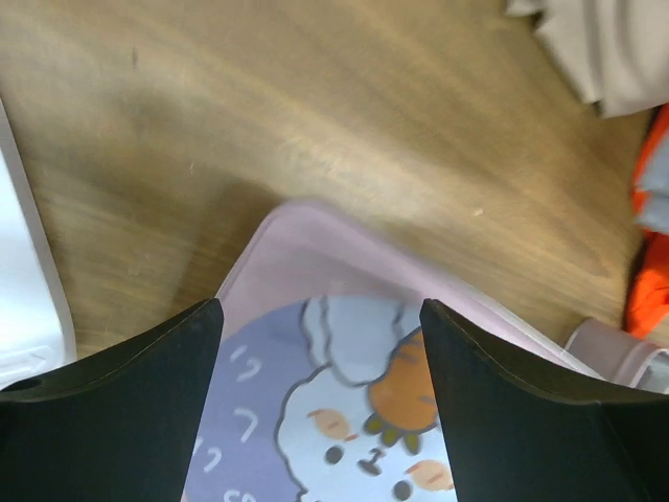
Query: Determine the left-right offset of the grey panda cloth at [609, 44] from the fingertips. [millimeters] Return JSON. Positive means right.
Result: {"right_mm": 171}
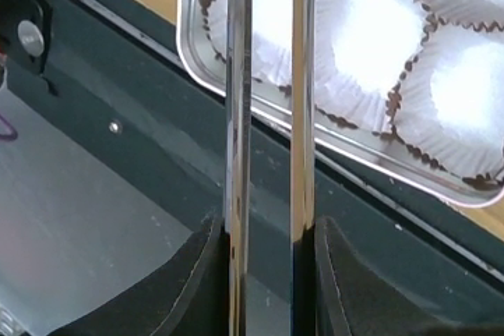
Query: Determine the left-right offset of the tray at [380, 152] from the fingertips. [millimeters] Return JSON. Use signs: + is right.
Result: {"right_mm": 52}
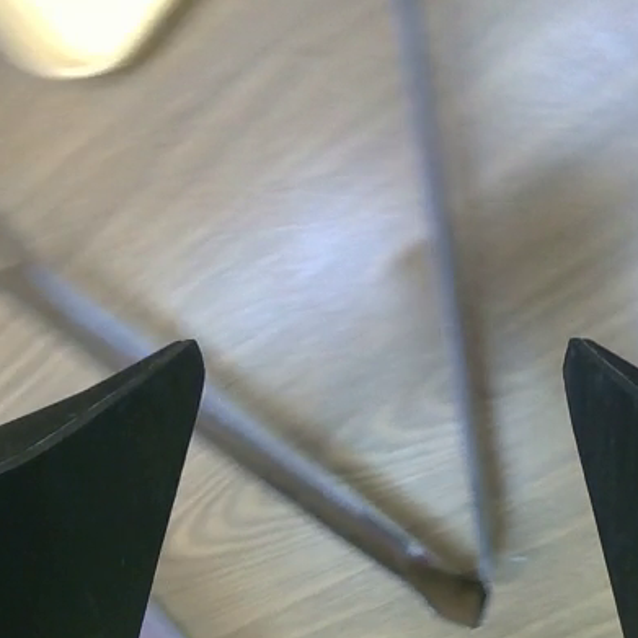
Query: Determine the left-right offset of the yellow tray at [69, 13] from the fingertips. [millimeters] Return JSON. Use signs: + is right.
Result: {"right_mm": -117}
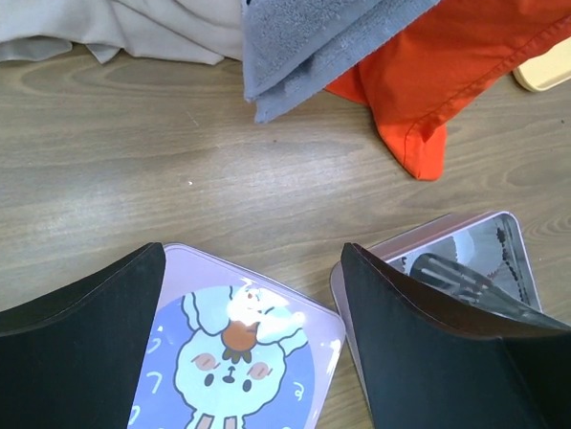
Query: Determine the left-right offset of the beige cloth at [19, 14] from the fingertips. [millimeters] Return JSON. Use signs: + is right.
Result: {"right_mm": -156}
